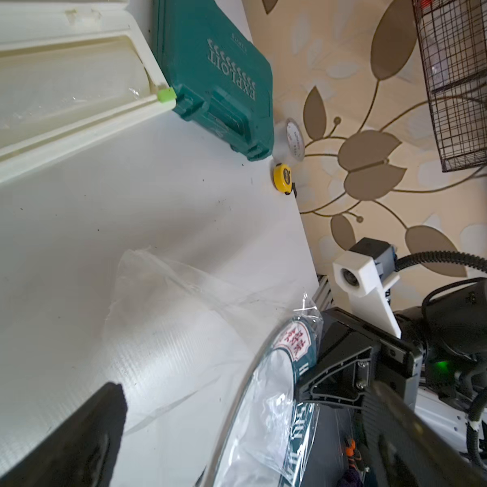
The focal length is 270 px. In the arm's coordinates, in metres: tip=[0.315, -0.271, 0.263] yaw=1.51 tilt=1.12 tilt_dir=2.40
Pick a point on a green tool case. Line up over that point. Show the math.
Green tool case: pixel (215, 68)
Spot straight below the gripper: (24, 361)
Offset right in the picture ≈ 0.140 m
Offset up in the picture ≈ 0.379 m
Picture right, in the arm's axes = (cos(yaw), sin(yaw)) = (cos(1.51), sin(1.51)) = (0.061, 0.998)
Picture up, in the arm's axes = (-sin(yaw), cos(yaw)) = (-0.998, 0.061)
Move = offset right × picture right + offset up × picture up = 0.140 × (0.061, 0.998) + 0.379 × (-0.998, 0.061) = (-0.370, 0.163) m
New position = tip + move = (0.315, -0.271) + (-0.370, 0.163) = (-0.055, -0.108) m
Distance to move = √((-0.370)² + 0.163²) = 0.404 m
Lined up to begin with (within 0.02 m)? 0.404 ≥ 0.02, so no
